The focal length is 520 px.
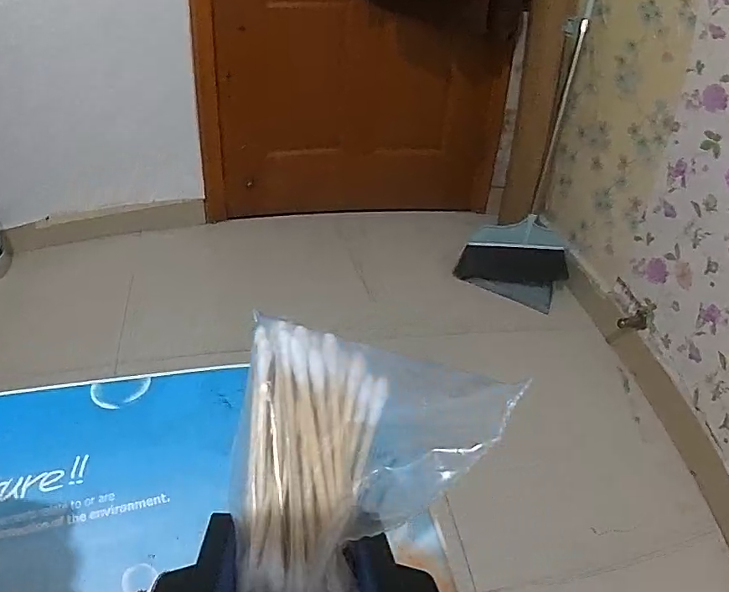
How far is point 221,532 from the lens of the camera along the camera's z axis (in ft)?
0.32

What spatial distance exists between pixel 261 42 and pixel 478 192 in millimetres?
843

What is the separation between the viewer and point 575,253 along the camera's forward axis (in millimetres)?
1381

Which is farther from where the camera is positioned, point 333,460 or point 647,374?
point 647,374

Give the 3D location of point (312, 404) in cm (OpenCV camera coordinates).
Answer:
(-1.2, 2.6, 12.1)

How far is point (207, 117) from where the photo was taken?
4.327 ft

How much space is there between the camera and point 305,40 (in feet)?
4.14

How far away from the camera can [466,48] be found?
53.47 inches

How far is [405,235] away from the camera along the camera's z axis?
1533 millimetres

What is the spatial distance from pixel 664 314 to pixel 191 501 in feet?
3.79

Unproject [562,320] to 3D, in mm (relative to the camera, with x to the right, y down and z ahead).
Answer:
(523, 47, 1283)

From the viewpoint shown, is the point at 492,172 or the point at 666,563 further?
the point at 492,172

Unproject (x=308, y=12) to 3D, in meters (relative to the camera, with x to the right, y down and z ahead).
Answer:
(-0.118, -0.766, 1.214)

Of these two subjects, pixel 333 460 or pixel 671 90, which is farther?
pixel 671 90

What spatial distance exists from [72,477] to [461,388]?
18.9 centimetres

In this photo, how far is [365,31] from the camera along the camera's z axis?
4.193 feet

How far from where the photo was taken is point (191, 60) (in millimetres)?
1222

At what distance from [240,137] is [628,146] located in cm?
102.7

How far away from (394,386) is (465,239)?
4.854 ft

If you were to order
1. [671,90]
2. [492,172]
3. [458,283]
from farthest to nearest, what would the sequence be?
1. [492,172]
2. [458,283]
3. [671,90]

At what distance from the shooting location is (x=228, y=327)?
3.745 feet

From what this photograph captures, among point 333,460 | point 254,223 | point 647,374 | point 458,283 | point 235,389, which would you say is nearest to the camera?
point 333,460

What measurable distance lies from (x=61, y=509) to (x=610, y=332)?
1294 millimetres
